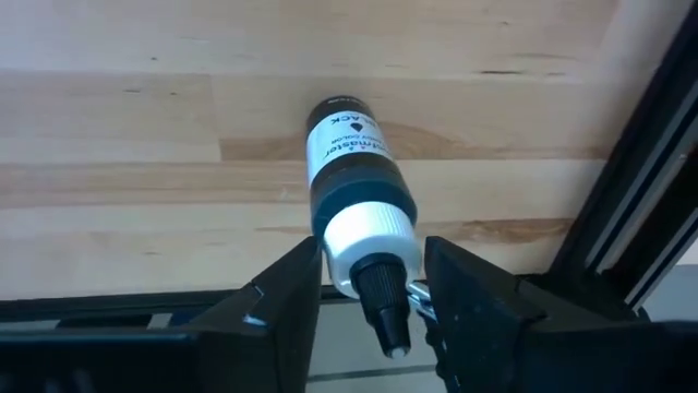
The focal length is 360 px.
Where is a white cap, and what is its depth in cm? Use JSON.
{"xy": [369, 229], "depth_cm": 9.4}
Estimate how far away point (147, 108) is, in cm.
15.9
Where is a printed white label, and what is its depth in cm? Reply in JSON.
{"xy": [347, 134], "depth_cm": 12.9}
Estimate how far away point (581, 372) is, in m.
0.04
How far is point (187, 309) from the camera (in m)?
0.23
